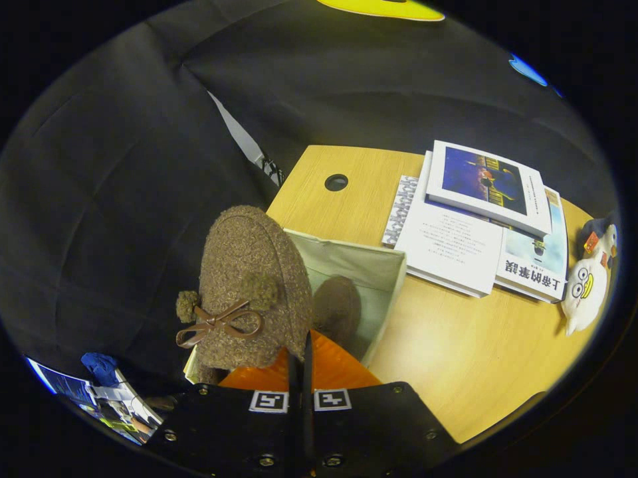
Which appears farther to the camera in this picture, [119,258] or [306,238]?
[119,258]

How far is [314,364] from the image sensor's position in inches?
3.63

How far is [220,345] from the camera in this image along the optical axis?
96 millimetres

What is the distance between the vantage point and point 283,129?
0.652 meters

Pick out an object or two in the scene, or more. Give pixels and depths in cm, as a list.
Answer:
- brown slipper (251, 293): 10.8 cm

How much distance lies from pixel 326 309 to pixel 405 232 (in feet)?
0.622

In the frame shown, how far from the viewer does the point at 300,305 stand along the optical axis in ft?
0.383

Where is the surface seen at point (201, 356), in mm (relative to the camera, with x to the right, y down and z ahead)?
(-68, 80, 97)

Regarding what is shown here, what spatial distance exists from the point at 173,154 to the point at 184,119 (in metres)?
0.144

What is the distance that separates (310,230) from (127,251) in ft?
1.981

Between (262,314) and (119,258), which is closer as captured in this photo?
(262,314)

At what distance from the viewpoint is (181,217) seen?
26.22 inches

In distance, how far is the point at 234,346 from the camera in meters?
0.095

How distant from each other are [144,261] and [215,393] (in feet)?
2.497

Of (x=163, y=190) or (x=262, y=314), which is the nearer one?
(x=262, y=314)

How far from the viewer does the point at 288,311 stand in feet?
0.364

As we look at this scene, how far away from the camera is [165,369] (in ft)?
2.238

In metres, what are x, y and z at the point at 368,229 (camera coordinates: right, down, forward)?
(0.099, -0.022, 0.427)
